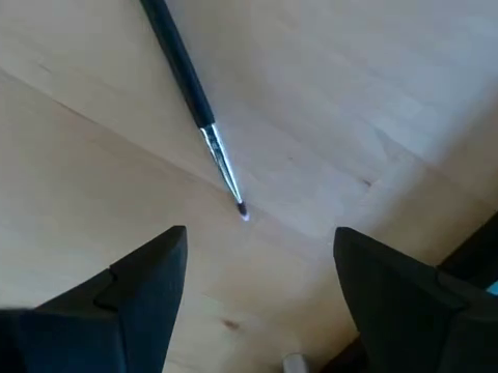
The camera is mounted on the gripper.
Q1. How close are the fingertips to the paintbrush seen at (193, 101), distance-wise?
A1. Roughly 50 mm

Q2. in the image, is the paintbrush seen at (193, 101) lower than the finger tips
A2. No

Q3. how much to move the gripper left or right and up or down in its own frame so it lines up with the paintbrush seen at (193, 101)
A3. 23 mm left, 43 mm up

